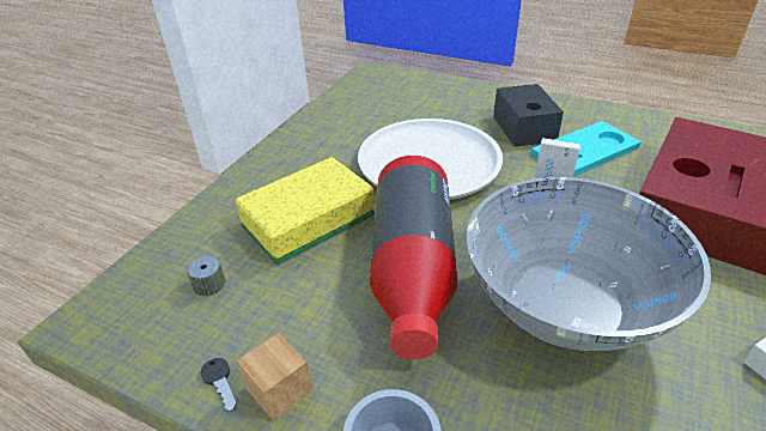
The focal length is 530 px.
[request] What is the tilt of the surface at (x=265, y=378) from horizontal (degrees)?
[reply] approx. 0 degrees
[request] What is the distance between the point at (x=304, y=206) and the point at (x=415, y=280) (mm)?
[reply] approx. 141 millimeters
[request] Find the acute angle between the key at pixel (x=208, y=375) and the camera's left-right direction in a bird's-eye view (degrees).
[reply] approx. 59 degrees
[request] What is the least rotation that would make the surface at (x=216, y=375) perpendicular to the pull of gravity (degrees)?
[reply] approx. 2 degrees
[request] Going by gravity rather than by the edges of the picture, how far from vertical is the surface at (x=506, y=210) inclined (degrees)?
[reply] approx. 24 degrees
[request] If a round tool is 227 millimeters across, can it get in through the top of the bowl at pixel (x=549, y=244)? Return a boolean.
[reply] false
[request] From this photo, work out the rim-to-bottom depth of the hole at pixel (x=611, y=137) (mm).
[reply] approx. 7 millimeters
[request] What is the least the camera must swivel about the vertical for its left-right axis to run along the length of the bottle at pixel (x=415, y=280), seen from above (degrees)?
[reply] approx. 88 degrees
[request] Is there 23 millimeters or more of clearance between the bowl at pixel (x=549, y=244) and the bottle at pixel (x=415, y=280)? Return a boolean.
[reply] false
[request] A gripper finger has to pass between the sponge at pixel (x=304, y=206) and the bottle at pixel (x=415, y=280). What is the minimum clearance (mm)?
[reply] approx. 3 millimeters
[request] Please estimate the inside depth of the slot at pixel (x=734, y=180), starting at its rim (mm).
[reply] approx. 7 millimeters
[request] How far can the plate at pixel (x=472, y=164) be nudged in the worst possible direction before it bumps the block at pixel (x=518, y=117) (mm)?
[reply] approx. 25 millimeters
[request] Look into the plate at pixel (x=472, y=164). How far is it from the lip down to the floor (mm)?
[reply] approx. 10 millimeters
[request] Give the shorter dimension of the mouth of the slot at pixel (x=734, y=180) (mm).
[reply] approx. 10 millimeters
